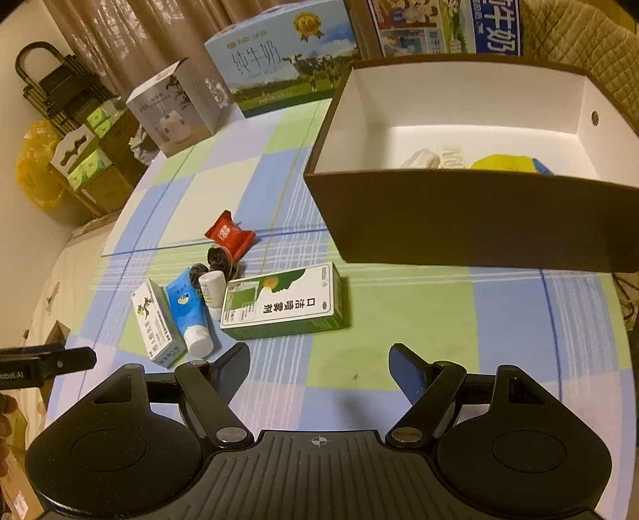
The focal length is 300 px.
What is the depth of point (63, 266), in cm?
115.9
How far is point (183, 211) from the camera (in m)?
0.460
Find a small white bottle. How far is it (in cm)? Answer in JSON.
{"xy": [211, 288], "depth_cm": 28.9}
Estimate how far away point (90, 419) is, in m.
0.050
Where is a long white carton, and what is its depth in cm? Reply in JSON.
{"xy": [153, 324], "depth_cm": 31.2}
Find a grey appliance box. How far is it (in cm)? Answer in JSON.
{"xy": [175, 107], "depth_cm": 49.6}
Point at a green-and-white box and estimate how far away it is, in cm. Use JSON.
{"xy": [283, 301], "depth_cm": 26.8}
